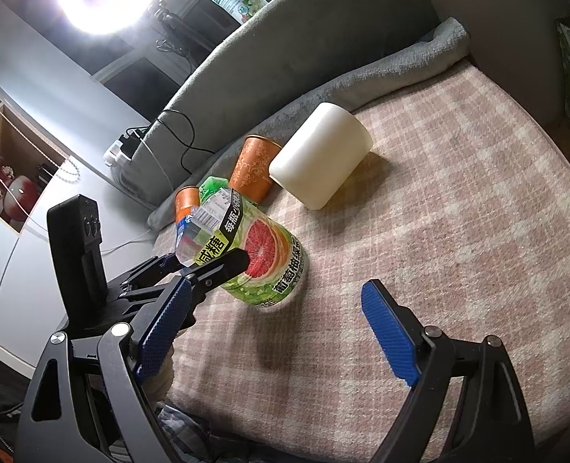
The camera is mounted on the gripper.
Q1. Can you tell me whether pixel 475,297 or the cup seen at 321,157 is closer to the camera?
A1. pixel 475,297

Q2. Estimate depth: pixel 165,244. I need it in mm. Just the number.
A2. 571

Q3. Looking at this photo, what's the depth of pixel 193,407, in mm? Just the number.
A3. 221

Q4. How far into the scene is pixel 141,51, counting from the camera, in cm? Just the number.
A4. 78.6

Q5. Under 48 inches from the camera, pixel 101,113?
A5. yes

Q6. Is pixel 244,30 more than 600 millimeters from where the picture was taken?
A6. no

